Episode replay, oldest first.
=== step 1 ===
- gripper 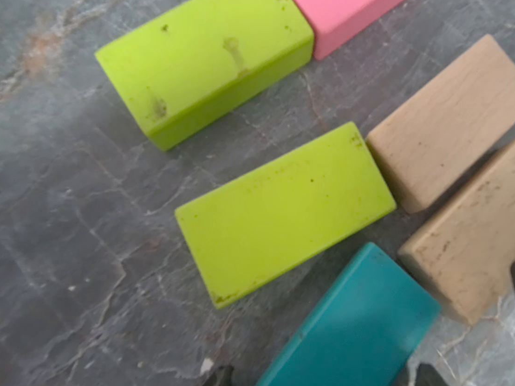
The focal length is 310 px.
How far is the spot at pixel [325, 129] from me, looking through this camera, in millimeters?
roughly 111 mm
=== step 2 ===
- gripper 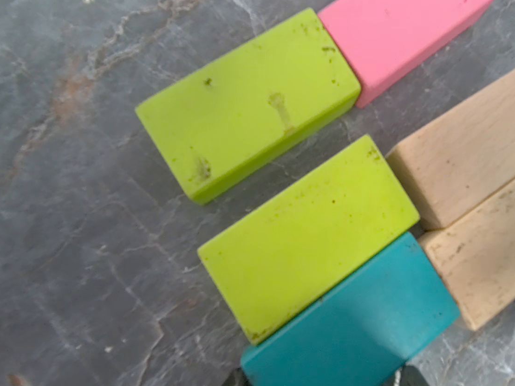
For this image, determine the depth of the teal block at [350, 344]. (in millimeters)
roughly 82 mm
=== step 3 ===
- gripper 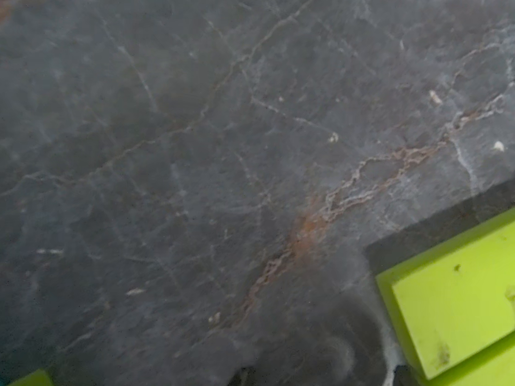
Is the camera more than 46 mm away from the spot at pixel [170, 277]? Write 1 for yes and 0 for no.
1
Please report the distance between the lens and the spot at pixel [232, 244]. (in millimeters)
roughly 101 mm
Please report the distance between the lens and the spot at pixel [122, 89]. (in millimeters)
roughly 108 mm
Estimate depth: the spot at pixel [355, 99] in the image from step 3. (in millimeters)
roughly 105 mm
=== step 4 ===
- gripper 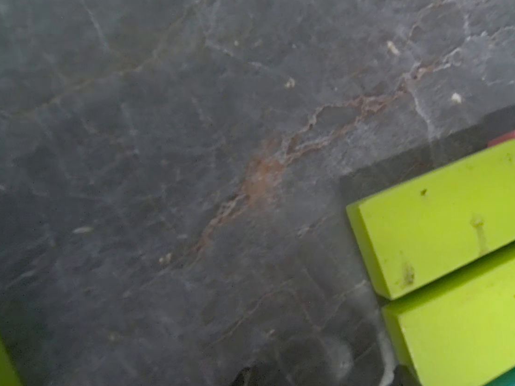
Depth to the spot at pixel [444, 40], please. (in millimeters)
roughly 110 mm
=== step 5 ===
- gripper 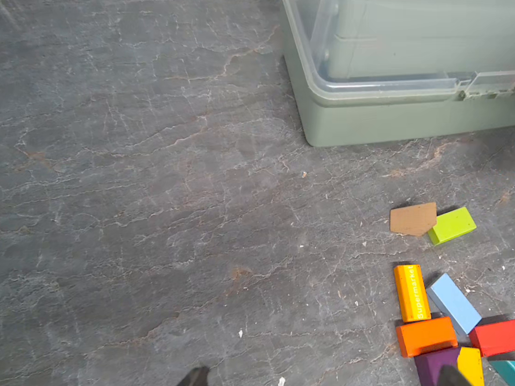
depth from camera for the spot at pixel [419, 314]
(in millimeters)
roughly 302 mm
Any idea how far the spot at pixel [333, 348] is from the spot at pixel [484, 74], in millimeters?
roughly 321 mm
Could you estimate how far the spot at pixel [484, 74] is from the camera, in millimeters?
roughly 305 mm
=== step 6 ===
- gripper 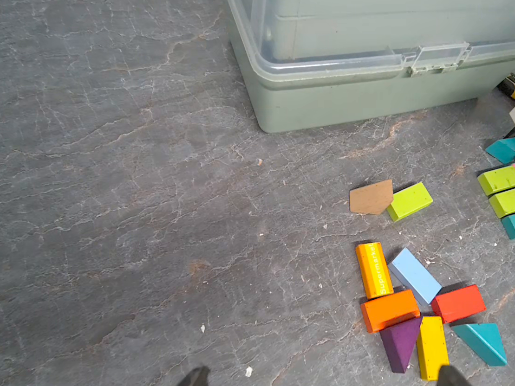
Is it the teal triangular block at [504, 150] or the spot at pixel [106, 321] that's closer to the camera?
the spot at pixel [106, 321]
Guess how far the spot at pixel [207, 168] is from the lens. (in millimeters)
roughly 395 mm
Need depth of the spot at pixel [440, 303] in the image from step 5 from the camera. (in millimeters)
roughly 309 mm
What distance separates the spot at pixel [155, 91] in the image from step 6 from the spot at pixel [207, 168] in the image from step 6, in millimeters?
roughly 123 mm
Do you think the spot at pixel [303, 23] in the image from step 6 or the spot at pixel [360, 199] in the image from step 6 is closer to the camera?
the spot at pixel [303, 23] in the image from step 6
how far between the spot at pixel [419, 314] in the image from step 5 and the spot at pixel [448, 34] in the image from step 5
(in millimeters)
roughly 271 mm
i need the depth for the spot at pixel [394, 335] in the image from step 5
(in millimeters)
roughly 307 mm
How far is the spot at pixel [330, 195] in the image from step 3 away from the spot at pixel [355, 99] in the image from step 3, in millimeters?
roughly 32 mm
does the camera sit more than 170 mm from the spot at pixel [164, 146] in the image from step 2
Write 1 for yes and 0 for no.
0
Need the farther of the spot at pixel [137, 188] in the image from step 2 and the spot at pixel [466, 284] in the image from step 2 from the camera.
the spot at pixel [137, 188] in the image from step 2
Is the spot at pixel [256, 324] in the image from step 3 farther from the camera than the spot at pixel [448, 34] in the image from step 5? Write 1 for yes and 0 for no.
0
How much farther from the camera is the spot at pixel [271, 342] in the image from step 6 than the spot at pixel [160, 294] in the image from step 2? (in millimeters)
207 mm
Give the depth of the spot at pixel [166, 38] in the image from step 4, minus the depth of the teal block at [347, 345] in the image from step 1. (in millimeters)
26 mm
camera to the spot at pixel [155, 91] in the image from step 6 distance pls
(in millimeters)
roughly 441 mm
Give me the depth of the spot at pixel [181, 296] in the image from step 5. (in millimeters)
roughly 334 mm
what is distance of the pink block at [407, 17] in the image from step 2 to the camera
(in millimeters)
roughly 98 mm
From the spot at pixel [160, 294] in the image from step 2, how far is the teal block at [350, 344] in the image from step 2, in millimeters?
roughly 59 mm
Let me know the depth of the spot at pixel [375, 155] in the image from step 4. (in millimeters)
roughly 104 mm
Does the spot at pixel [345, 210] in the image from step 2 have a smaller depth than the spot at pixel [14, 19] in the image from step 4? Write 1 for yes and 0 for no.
1
